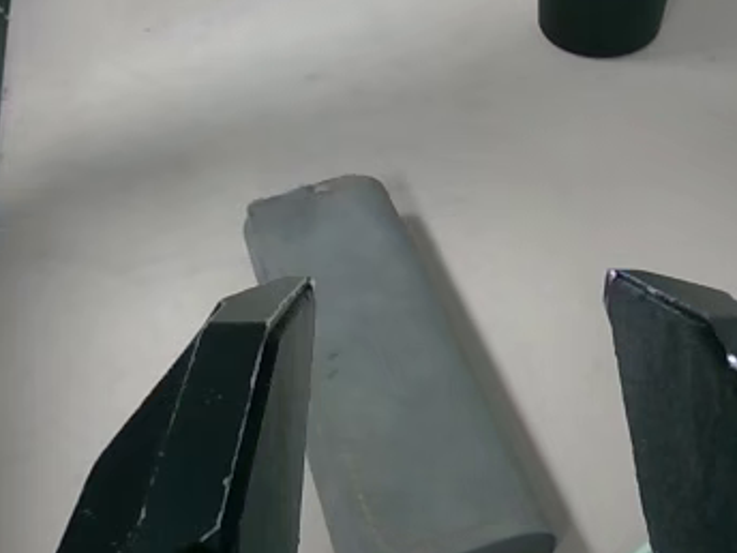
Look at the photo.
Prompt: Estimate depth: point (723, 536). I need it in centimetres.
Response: 7.4

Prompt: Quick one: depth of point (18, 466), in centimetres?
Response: 28.4

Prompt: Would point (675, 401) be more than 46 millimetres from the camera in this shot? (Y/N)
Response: Y.

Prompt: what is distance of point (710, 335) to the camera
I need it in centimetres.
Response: 7.8

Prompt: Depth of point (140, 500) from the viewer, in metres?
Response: 0.066

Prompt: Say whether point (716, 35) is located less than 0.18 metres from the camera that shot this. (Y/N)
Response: N.

